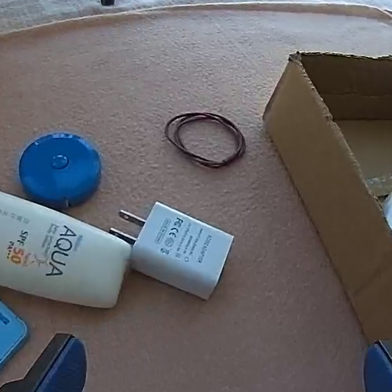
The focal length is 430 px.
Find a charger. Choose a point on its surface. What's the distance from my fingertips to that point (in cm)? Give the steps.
Where the fingertips would meet: pixel (223, 340), depth ≈ 13.1 cm
Charger: pixel (179, 249), depth ≈ 21.6 cm
Forward = object depth - fingertip depth = 21.6 - 13.1 = 8.5 cm
Right of the fingertips ≈ -2.2 cm
Down from the fingertips ≈ -2.4 cm
Total distance = sqrt(forward^2 + right^2 + down^2) = sqrt(8.5^2 + (-2.2)^2 + (-2.4)^2) = 9.1 cm
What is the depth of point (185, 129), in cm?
29.2
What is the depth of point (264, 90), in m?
0.340
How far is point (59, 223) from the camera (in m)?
0.202
